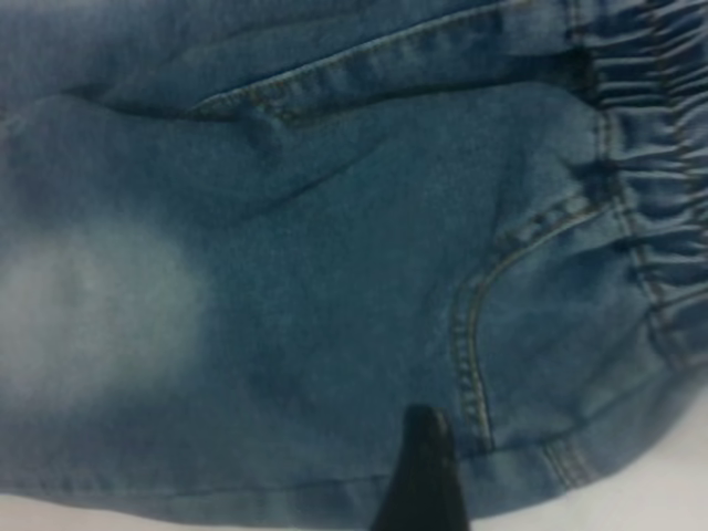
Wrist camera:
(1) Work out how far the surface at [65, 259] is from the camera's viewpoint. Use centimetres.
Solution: Roughly 38.6 cm from the viewpoint.
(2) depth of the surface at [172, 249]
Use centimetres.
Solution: Estimated at 34.4 cm.
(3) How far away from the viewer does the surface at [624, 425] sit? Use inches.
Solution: The depth is 9.7 in.
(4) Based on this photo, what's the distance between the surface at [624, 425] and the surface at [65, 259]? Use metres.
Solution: The distance is about 0.303 m.
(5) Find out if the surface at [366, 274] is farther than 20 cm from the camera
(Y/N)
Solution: Y
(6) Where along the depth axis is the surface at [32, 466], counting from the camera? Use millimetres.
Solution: Around 406 mm.
